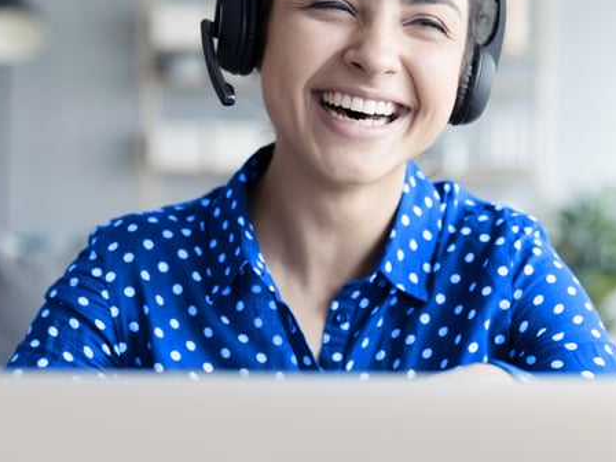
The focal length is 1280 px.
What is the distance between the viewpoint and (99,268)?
1.32 meters

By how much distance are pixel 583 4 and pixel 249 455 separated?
5.59 meters

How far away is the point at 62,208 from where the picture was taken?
243 inches

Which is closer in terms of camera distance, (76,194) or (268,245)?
(268,245)

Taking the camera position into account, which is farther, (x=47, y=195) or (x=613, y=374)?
(x=47, y=195)

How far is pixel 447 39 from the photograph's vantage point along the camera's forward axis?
126 cm

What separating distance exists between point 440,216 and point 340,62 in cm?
24

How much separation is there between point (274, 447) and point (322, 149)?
64 centimetres

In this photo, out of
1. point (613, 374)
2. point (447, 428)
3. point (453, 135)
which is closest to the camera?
point (447, 428)

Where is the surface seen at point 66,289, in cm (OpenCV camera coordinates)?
(-24, 6, 130)

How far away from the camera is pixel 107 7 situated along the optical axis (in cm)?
614

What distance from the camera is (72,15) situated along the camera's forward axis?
6.13 metres

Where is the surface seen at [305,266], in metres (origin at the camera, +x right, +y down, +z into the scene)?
(0.00, 0.04, 1.34)

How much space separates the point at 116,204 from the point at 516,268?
197 inches

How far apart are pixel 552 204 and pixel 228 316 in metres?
4.74

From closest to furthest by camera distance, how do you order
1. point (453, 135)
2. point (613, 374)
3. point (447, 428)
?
point (447, 428) < point (613, 374) < point (453, 135)

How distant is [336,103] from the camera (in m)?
1.26

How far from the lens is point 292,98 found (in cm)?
127

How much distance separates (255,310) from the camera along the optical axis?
131 centimetres

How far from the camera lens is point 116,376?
68cm

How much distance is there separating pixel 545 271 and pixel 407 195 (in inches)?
6.6

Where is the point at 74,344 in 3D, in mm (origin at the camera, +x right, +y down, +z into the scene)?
(-227, 110, 1264)

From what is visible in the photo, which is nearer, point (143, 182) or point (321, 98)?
point (321, 98)
